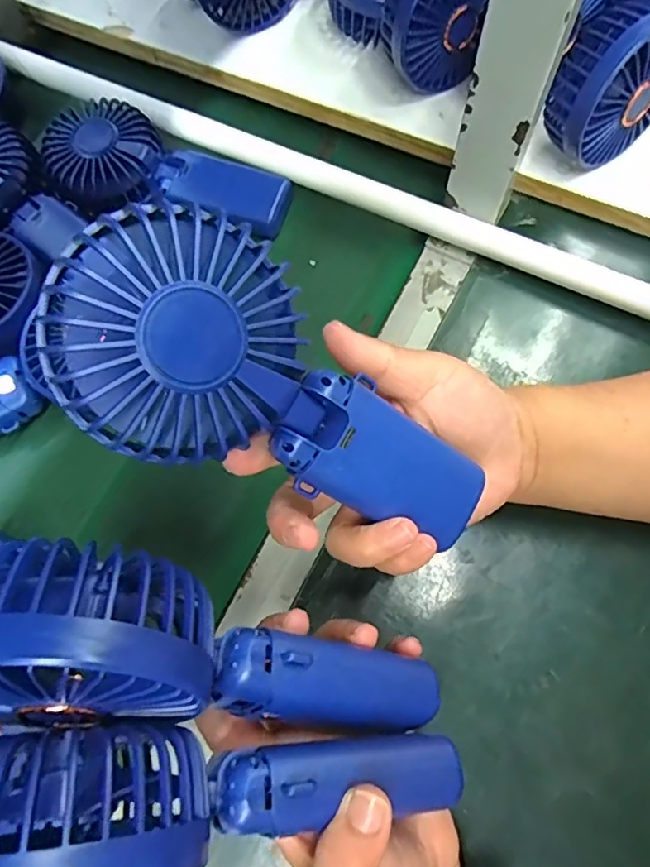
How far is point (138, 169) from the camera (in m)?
0.406
